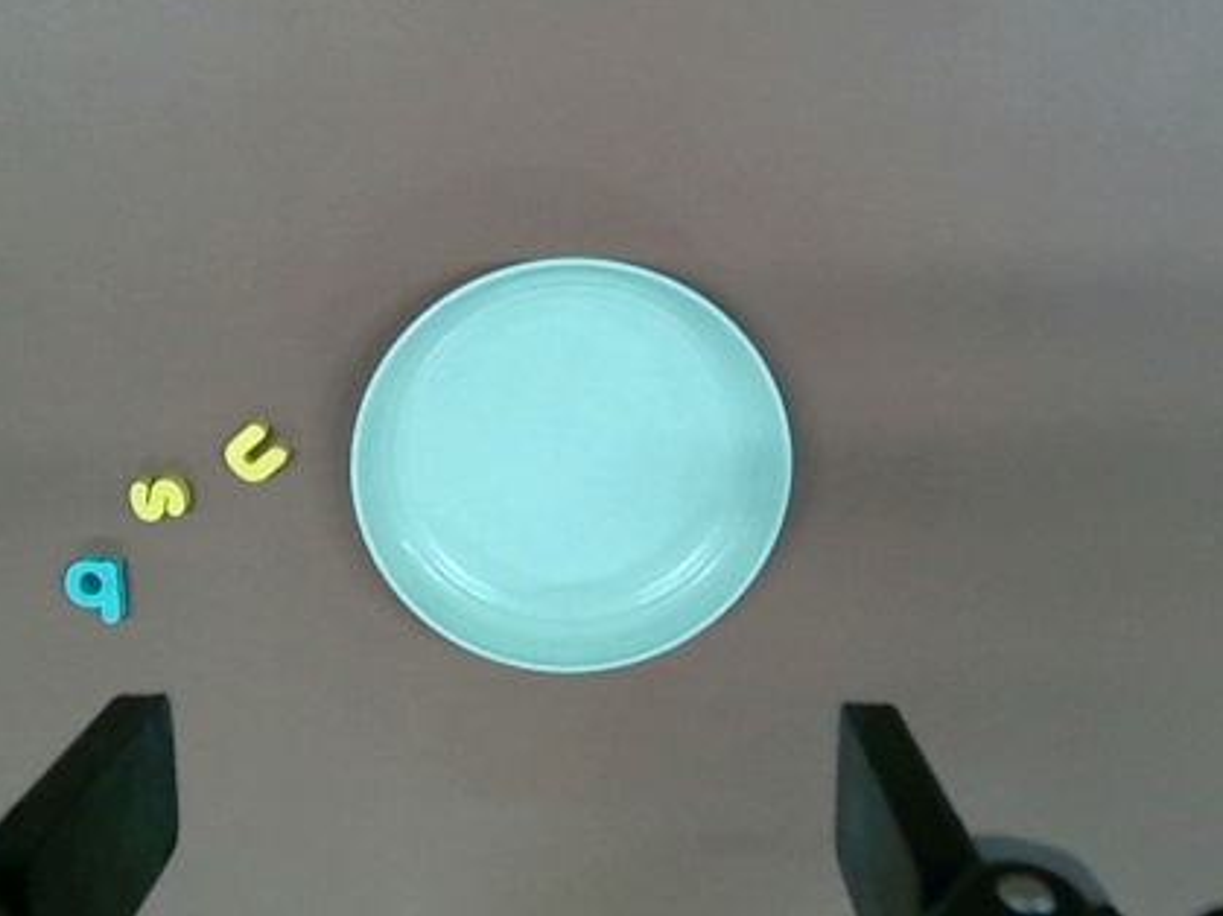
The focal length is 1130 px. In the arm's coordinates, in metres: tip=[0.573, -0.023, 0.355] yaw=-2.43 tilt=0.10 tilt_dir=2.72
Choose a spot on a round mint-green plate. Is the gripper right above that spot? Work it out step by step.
Round mint-green plate: pixel (573, 436)
Where the gripper would land: (526, 293)
Offset right in the picture ≈ 0.020 m
Offset up in the picture ≈ -0.070 m
Picture right, in the arm's axes = (cos(yaw), sin(yaw)) = (cos(-2.43), sin(-2.43)) = (-0.757, -0.653)
Picture up, in the arm's axes = (-sin(yaw), cos(yaw)) = (0.653, -0.757)
Move = offset right × picture right + offset up × picture up = 0.020 × (-0.757, -0.653) + (-0.070) × (0.653, -0.757) = (-0.061, 0.040) m
Target = tip + move = (0.573, -0.023) + (-0.061, 0.040) = (0.512, 0.017) m
Distance to move = √((-0.061)² + 0.040²) = 0.073 m
Lined up (within 0.02 m)? 0.073 ≥ 0.02, so no
